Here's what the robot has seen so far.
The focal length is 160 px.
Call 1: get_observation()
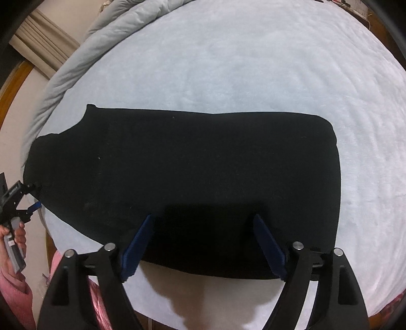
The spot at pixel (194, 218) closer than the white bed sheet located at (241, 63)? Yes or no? Yes.
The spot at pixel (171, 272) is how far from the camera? Roughly 0.137 meters from the viewpoint.
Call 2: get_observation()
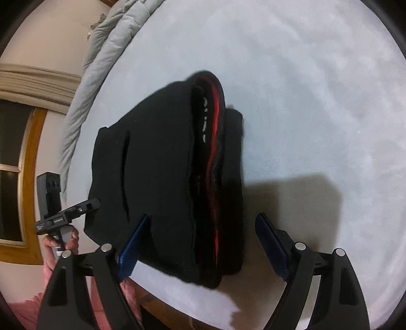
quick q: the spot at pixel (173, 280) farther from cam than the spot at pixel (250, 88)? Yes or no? Yes.
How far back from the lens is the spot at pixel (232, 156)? I'd say 0.128 meters.
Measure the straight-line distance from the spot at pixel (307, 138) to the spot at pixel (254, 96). Just about 0.066 meters.
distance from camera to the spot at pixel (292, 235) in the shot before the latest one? About 0.112 meters from the camera.
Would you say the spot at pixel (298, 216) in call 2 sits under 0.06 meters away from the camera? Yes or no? No.
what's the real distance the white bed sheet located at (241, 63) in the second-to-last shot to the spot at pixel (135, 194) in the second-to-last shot I'd say 0.243 meters.
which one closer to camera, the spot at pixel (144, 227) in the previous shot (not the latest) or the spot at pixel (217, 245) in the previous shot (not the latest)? Looks like the spot at pixel (144, 227) in the previous shot (not the latest).
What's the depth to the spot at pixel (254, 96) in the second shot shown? Its depth is about 0.134 meters.
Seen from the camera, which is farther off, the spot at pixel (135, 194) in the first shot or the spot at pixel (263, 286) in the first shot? The spot at pixel (135, 194) in the first shot.
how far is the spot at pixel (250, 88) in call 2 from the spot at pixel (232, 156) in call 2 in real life Looks like 0.077 meters.
